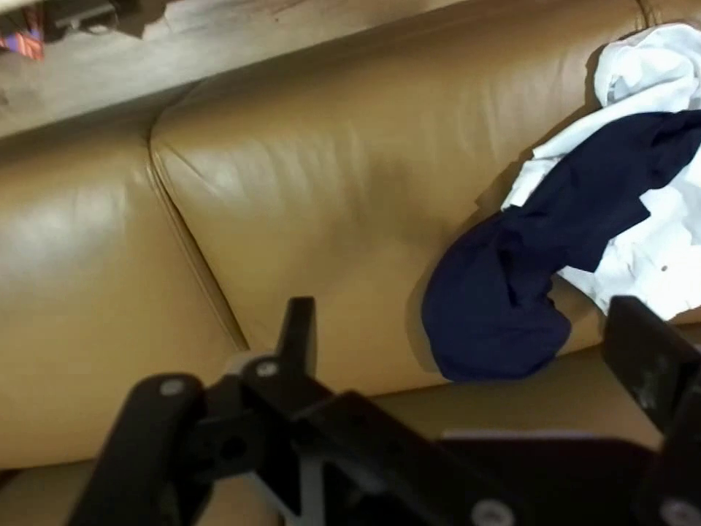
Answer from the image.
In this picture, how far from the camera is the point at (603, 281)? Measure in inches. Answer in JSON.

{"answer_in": 28.2}

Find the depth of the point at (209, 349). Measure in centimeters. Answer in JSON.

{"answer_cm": 75.7}

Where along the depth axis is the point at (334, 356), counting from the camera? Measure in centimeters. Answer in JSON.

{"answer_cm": 77.1}

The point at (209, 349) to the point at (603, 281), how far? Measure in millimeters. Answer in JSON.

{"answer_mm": 550}

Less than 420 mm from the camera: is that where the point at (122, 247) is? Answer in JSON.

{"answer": false}

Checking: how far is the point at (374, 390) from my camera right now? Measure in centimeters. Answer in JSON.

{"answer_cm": 80.4}

